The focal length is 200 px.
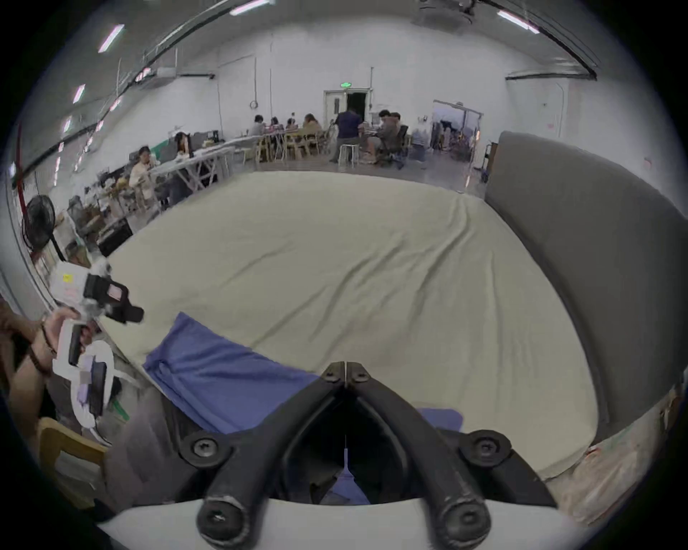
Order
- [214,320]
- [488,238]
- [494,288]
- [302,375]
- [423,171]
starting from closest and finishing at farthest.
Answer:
1. [302,375]
2. [214,320]
3. [494,288]
4. [488,238]
5. [423,171]

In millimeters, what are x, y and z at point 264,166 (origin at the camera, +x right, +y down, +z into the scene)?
(-1817, -2475, 4001)

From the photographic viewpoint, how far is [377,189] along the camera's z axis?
3.405ft

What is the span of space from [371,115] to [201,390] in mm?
7332

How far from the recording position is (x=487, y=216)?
0.88 m

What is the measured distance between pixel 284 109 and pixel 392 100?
3.65m

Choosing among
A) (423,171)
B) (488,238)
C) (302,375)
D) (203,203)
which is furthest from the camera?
(423,171)

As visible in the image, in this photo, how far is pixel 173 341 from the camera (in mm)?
321

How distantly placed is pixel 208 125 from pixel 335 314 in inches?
396.21

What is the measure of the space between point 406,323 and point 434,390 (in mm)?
145

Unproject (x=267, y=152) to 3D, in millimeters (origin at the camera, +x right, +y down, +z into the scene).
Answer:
(-1956, -3143, 4371)

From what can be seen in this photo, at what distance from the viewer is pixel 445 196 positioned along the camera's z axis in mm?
1049

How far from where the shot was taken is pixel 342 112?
3129 mm

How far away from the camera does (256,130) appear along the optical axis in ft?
12.55

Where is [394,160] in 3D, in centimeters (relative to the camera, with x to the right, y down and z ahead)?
(112.0, -254.6, 398.4)

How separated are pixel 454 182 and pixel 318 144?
145.95 inches

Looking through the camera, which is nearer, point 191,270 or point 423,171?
point 191,270

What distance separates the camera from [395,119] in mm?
3280

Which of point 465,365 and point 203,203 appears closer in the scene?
point 465,365

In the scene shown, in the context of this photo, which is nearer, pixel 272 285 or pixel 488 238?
pixel 272 285

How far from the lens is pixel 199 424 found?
212 mm

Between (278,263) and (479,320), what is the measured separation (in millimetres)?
529

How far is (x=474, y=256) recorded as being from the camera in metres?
0.59
